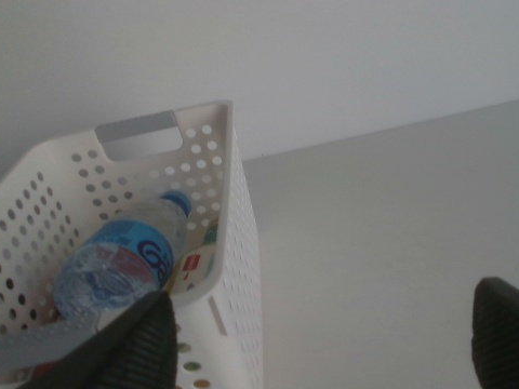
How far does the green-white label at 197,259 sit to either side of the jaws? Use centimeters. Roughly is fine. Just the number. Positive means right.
-11
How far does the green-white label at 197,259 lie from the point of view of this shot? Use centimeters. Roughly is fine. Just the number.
44
